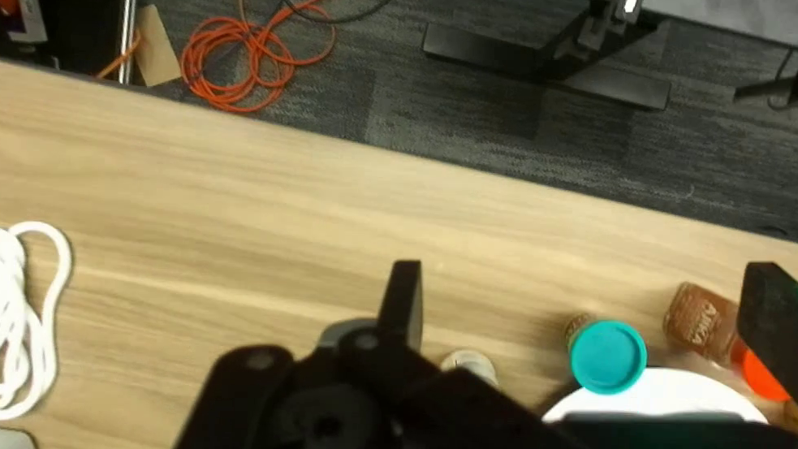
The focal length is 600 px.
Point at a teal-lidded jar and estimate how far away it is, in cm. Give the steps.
Position in the image: (603, 341)
Endpoints: (567, 347), (644, 366)
Span in the image = sqrt((644 - 567)^2 + (366 - 347)^2) = 79 px
Physical span ≈ 5.2 cm
Depth = focal length * physical span / span in the image = 600 * 5.2 / 79 = 39.5 cm
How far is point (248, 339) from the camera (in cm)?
42.3
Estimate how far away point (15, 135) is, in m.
0.409
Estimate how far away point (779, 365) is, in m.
0.140
